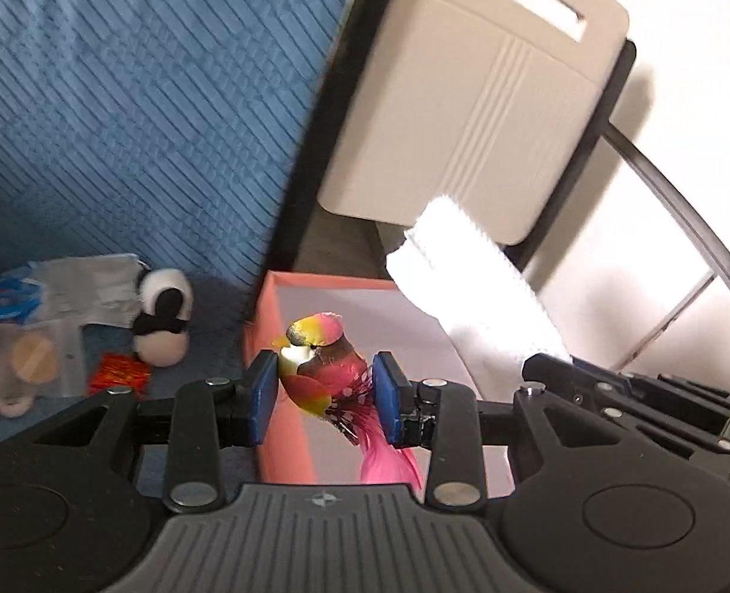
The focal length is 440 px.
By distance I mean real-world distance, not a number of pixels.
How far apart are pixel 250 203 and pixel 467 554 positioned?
1.319ft

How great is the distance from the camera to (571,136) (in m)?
0.484

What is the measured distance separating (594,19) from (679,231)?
29.3 centimetres

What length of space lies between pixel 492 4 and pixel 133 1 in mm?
323

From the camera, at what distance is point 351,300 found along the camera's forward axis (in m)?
0.515

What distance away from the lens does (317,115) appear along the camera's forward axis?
37.4 cm

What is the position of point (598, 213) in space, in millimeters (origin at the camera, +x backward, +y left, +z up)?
(-623, -370, 122)

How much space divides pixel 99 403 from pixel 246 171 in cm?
34.1

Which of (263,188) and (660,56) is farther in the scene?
(660,56)

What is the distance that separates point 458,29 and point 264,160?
22.3 cm

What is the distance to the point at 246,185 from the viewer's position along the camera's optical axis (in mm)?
400

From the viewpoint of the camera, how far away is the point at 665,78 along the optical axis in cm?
50.3

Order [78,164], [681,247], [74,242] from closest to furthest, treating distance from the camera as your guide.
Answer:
[78,164] < [74,242] < [681,247]

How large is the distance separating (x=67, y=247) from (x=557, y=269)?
2.316ft

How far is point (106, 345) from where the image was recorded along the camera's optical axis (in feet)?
1.412

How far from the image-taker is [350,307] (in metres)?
0.524

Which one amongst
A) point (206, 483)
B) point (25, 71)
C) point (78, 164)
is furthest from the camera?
point (78, 164)

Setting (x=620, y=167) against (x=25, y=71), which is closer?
(x=25, y=71)

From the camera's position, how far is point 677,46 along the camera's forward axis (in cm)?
47.1

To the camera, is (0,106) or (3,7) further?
(0,106)

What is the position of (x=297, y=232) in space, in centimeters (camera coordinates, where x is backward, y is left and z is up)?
(-45.0, 6.9, 6.5)

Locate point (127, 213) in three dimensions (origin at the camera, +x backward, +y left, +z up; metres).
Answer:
(-0.394, 0.237, 0.080)

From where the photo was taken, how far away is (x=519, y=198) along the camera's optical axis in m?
0.525
